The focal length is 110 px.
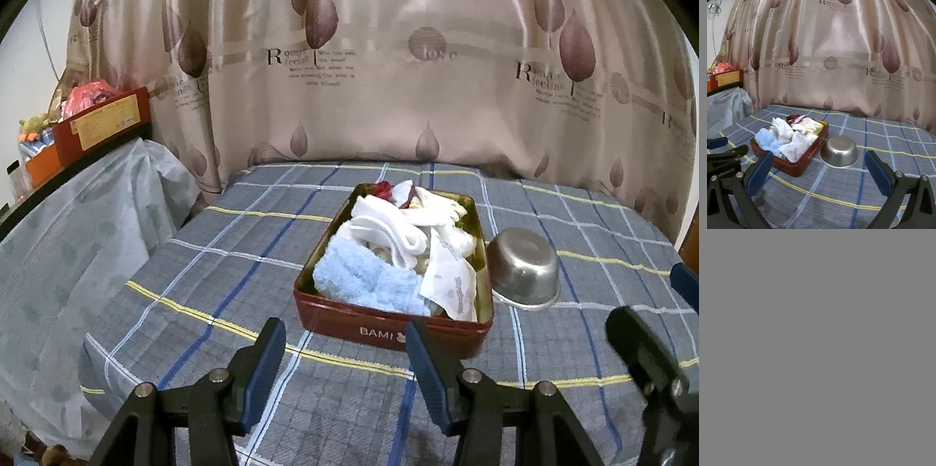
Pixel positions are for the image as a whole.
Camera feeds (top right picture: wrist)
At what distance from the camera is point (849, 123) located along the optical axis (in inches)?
19.76

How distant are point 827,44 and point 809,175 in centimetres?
59.4

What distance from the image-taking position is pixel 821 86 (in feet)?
1.935

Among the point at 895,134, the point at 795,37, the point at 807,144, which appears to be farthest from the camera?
the point at 795,37

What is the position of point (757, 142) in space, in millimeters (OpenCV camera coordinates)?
(-184, 79, 266)

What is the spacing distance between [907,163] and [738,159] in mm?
430

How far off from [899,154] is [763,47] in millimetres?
914

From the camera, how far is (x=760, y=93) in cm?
66.5

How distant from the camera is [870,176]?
0.751ft

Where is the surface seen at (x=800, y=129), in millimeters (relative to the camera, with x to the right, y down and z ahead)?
(-64, 43, 319)

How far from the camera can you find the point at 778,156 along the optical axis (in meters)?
0.242

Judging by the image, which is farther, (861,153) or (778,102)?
(778,102)

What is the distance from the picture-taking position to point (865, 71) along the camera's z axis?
499mm

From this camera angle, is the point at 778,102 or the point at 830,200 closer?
the point at 830,200

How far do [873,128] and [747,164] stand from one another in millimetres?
515

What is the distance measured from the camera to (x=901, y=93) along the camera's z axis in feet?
1.411

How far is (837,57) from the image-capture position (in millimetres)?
518
